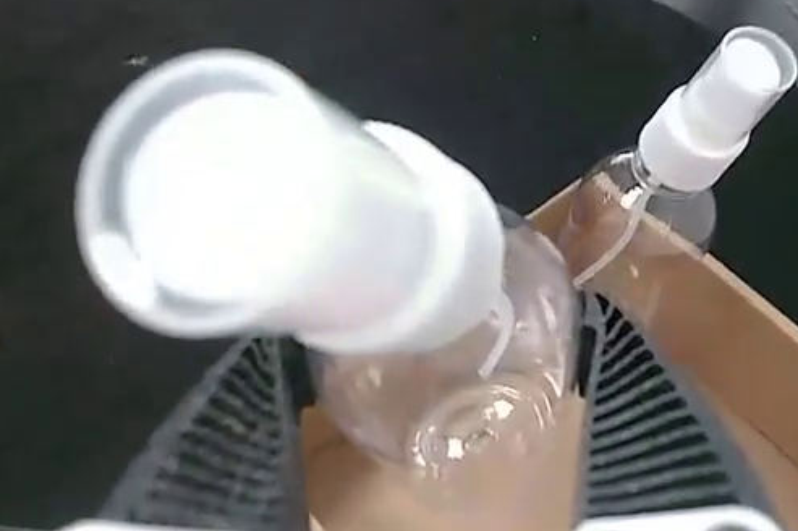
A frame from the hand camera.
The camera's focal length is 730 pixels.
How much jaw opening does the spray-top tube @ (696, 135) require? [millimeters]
I'd put it at 19 mm.
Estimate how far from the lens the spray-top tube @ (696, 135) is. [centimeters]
Approximately 18.2 cm.
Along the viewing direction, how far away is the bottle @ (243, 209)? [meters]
It's 0.064 m away.
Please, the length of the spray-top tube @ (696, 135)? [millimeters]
It's about 48 mm long.
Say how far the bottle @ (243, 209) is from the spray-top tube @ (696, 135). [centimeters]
Looks like 14.1 cm.
